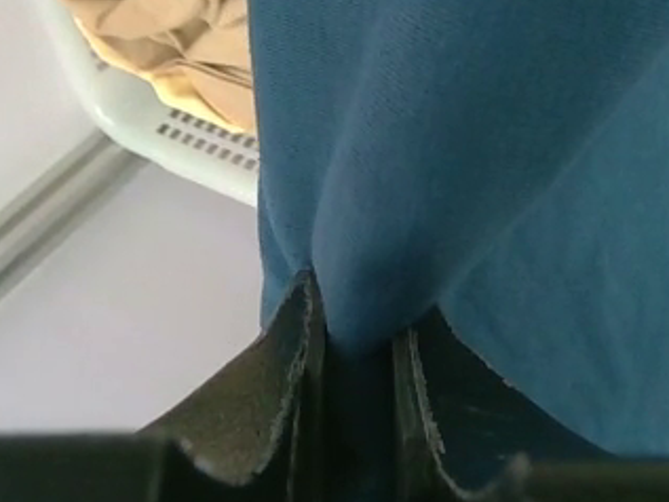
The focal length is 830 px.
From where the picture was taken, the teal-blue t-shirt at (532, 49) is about 0.11 metres away.
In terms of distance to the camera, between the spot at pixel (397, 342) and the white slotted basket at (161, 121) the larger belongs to the white slotted basket at (161, 121).
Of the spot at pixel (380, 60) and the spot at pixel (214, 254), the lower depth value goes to the spot at pixel (380, 60).
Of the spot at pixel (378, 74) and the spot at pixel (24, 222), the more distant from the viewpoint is the spot at pixel (24, 222).
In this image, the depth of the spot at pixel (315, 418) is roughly 0.10 metres.
